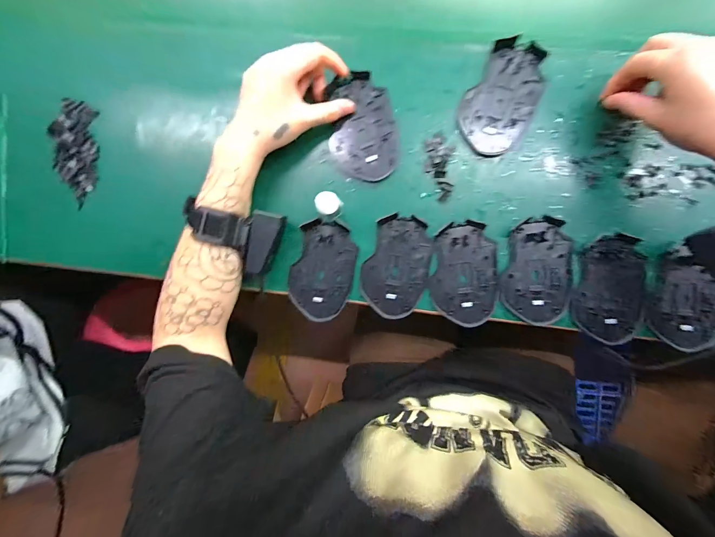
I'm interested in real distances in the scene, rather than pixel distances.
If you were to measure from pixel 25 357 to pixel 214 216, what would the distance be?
62.7 cm

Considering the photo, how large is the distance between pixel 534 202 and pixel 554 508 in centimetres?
27.8

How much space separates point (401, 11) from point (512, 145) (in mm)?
800

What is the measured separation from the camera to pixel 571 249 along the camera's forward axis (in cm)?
33.5

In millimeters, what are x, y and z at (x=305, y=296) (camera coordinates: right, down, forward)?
(-62, 33, 365)

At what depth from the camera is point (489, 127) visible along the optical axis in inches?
13.17

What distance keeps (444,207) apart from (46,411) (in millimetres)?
785

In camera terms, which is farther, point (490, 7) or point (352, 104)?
point (490, 7)

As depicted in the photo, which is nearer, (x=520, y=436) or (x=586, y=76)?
(x=520, y=436)

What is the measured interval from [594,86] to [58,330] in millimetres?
961

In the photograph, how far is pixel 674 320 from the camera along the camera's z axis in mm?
331

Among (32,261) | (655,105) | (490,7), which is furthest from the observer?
(490,7)

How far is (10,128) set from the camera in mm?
393

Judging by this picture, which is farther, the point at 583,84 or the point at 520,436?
the point at 583,84

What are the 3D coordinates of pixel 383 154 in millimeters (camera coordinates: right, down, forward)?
(30, -130, 348)

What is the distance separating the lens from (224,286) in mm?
329

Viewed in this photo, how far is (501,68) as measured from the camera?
32.9cm

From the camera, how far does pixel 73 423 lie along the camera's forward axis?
60.4 cm

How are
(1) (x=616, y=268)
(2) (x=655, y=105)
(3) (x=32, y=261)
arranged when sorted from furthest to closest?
(3) (x=32, y=261), (1) (x=616, y=268), (2) (x=655, y=105)

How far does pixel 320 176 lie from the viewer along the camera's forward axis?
357mm

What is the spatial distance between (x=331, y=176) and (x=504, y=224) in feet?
0.669

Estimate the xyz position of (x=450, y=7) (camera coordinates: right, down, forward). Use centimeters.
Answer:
(25.6, -72.0, 84.0)

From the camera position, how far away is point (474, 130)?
33.7cm
